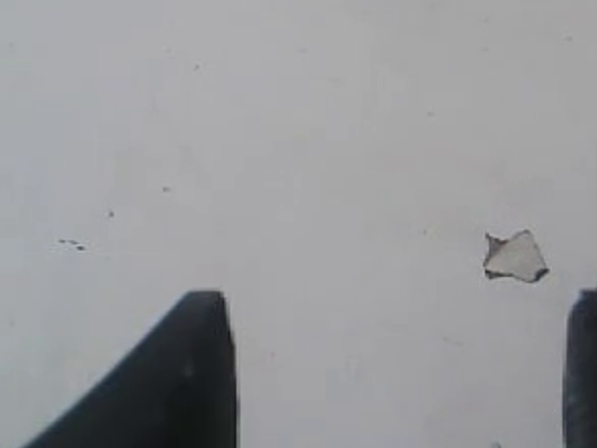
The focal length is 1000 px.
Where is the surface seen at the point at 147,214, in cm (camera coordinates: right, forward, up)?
(-5.2, 35.9, 0.4)

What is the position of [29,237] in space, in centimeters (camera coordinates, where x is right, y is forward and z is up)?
(-9.0, 35.2, -0.4)

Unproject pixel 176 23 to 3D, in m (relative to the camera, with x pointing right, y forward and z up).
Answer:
(-0.054, 0.440, 0.088)

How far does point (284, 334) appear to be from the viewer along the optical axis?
32.0 cm

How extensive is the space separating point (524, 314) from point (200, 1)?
0.712 feet

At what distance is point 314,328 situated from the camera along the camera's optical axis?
1.055 ft

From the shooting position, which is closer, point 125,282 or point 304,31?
point 125,282

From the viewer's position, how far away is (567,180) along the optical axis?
1.202 ft

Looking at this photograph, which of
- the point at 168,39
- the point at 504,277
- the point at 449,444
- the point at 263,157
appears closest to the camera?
the point at 449,444

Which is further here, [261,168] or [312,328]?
[261,168]

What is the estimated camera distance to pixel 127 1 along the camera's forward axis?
45.2 centimetres

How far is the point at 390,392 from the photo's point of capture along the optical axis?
0.995 ft

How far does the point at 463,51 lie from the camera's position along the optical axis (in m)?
0.422

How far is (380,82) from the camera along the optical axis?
41.0cm

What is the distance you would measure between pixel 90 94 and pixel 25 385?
0.455 ft

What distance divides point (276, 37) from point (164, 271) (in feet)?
0.454

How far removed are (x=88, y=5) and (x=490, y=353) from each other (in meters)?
0.247

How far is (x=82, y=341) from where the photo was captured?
320mm

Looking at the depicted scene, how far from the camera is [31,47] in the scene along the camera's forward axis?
1.409 ft

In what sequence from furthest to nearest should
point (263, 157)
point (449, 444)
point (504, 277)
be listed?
1. point (263, 157)
2. point (504, 277)
3. point (449, 444)

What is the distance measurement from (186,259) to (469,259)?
0.095m

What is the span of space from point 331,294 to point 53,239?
97mm
